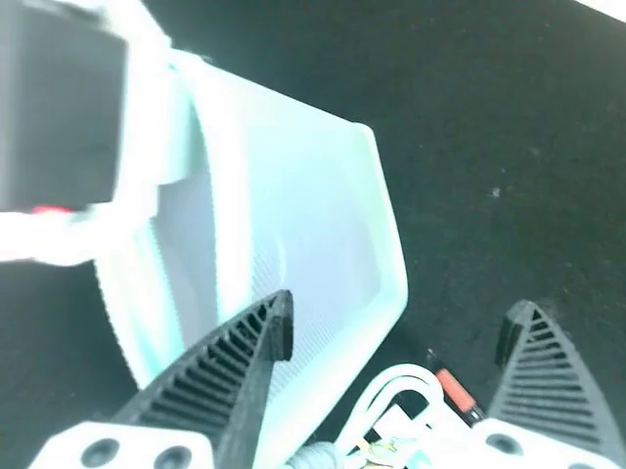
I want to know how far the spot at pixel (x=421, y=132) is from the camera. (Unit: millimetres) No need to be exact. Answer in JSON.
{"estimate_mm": 356}
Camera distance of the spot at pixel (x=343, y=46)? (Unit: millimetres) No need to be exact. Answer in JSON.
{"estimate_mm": 387}
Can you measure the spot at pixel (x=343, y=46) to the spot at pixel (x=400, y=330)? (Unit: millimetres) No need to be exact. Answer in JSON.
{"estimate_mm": 245}
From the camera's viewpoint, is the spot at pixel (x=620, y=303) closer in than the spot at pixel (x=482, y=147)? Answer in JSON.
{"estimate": true}
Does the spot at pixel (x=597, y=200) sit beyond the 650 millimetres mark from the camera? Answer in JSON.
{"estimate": false}
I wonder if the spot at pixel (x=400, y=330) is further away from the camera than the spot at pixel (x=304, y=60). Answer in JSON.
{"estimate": false}
